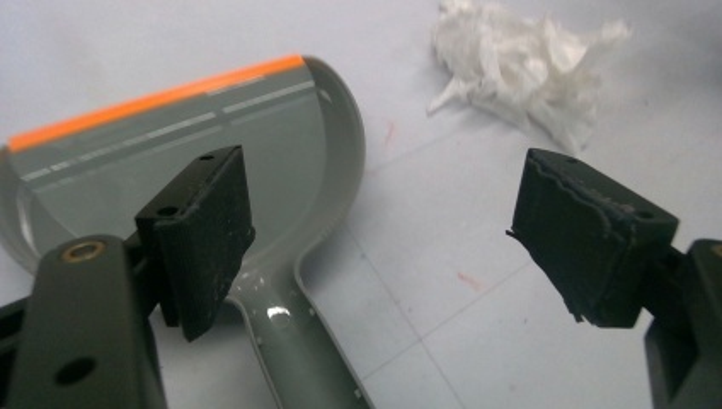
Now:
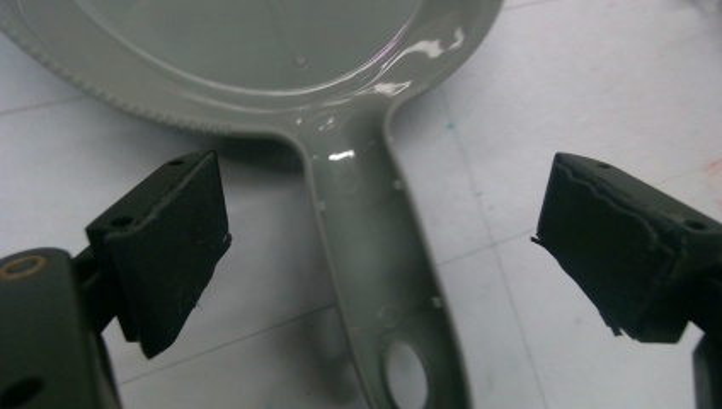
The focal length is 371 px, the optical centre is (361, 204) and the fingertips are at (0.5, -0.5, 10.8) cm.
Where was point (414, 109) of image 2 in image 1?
[332, 251]
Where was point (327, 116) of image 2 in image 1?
[259, 278]
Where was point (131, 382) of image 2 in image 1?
out of view
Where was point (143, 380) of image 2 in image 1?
out of view
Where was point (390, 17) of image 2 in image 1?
[302, 194]
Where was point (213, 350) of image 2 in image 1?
out of view
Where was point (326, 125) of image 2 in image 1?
[259, 284]
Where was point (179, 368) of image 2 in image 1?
out of view
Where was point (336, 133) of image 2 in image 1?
[267, 287]
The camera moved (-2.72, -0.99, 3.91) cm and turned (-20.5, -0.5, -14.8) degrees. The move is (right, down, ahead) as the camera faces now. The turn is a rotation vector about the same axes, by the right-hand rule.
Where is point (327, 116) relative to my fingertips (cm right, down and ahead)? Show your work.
In image 1: (259, 278)
Lens distortion: small
With the camera's turn undone = (259, 278) rotated by (20.5, 0.5, 14.8) degrees = (264, 117)
Parallax in x = 264 − 327 = -63 px
Pixels from centre = 264 − 361 = -97 px
Depth = (focal length × move right − pixels from centre × move ahead) / parallax = (371 × (-2.72) − (-97) × 3.91) / (-63) = (-1009.12 − (-379.27)) / (-63) = -629.85 / (-63) = 10.0 cm
Right of the camera = (x − centre x) × depth / focal length = (327 − 361) × 10.0 / 371 = -0.9 cm
Down from the camera = (y − centre y) × depth / focal length = (116 − 204) × 10.0 / 371 = -2.4 cm
Offset = (right, down, depth) − fingertips = (-0.9, -2.4, 10.0) − (0.5, -0.5, 10.8) = (-1.4, -1.9, -0.8) cm
Is that point where the fingertips would close? no
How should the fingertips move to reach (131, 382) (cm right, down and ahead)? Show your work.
In image 1: out of view, so can't triangulate
Depth ≈ 11.4 cm
Right of the camera = (x − centre x) × depth / focal length = (131 − 361) × 11.4 / 371 = -7.1 cm
Down from the camera = (y − centre y) × depth / focal length = (382 − 204) × 11.4 / 371 = 5.5 cm
Offset = (right, down, depth) − fingertips = (-7.1, 5.5, 11.4) − (0.5, -0.5, 10.8) = (-7.6, 6.0, 0.6) cm
Is that point where the fingertips would close? no
